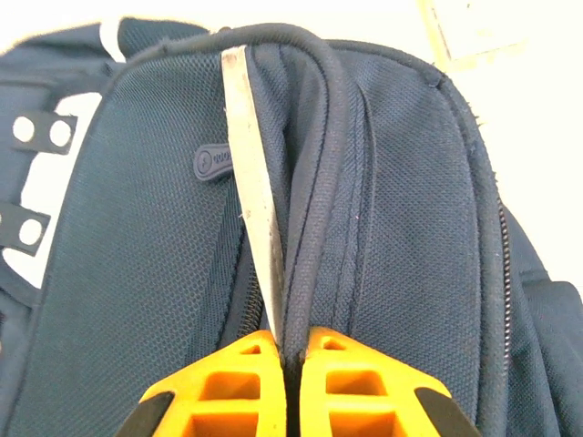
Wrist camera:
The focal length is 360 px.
Depth check: which is nearer the camera, the spot at pixel [402, 328] or the spot at pixel [413, 375]?
The spot at pixel [413, 375].
The spot at pixel [468, 48] or the spot at pixel [356, 245], farther from camera?
The spot at pixel [468, 48].
how far apart the spot at pixel [402, 328] and the spot at pixel [468, 48]
Around 24.3 centimeters.
How far is the spot at pixel [475, 15] to the spot at pixel [561, 191]?
Around 14.3 centimeters.
Is it the case that the spot at pixel [475, 15] lies farther from the camera than the spot at pixel [561, 191]? Reply YES or NO.
YES.
How far apart are the spot at pixel [413, 375] and the spot at pixel [356, 245] in real space, point to point?
Around 4.2 centimeters.
